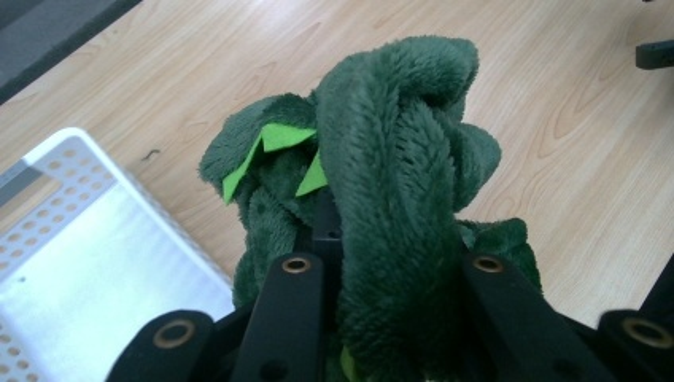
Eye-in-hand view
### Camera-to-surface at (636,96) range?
13.6 in

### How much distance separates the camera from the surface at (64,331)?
11.5 in

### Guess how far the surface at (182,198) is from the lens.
13.0 in

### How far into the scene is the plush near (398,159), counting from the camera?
2.9 in

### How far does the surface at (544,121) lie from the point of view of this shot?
13.4 in

